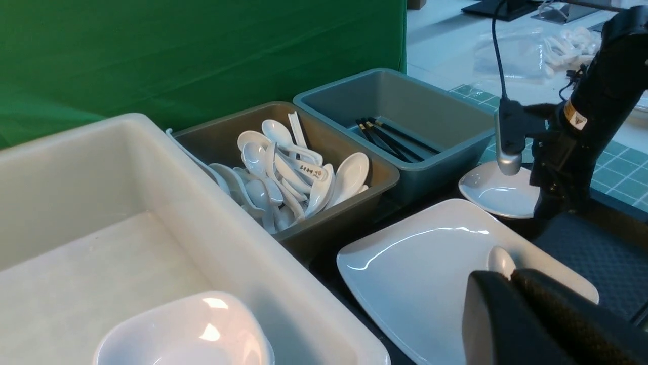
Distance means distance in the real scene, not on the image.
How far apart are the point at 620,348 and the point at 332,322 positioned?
29.3 cm

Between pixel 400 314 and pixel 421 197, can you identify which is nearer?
pixel 400 314

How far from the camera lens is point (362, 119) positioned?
916mm

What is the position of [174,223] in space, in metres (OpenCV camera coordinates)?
(-0.208, 0.048, 0.632)

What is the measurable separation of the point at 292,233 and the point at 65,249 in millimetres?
351

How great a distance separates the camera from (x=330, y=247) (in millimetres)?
617

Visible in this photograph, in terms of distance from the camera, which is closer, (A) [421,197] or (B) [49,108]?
(B) [49,108]

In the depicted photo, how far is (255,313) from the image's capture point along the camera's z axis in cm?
47.9

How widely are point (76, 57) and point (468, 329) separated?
25.01 inches

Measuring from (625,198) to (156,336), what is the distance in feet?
2.292

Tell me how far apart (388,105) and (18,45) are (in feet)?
2.036

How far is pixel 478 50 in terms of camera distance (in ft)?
4.153

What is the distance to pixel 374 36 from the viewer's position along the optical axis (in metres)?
0.898

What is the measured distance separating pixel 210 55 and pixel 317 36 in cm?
20.4

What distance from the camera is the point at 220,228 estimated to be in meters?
0.485

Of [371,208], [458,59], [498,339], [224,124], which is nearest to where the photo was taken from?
[498,339]

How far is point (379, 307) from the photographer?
0.537 m

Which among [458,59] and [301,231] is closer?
[301,231]

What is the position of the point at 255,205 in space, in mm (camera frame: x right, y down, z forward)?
(-95, 24, 623)

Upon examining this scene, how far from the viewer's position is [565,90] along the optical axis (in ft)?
3.385

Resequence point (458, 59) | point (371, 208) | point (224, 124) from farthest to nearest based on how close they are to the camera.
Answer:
point (458, 59), point (224, 124), point (371, 208)

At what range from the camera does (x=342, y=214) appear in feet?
1.888

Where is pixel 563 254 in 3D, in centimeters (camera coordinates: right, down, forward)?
(31.7, 8.8, 61.4)
